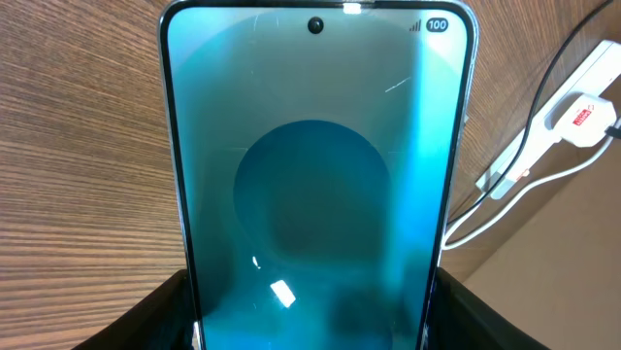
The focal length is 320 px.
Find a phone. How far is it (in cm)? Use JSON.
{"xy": [315, 87], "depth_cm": 7.3}
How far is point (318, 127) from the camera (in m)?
0.076
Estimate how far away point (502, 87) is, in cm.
29.2
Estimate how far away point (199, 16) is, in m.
0.068
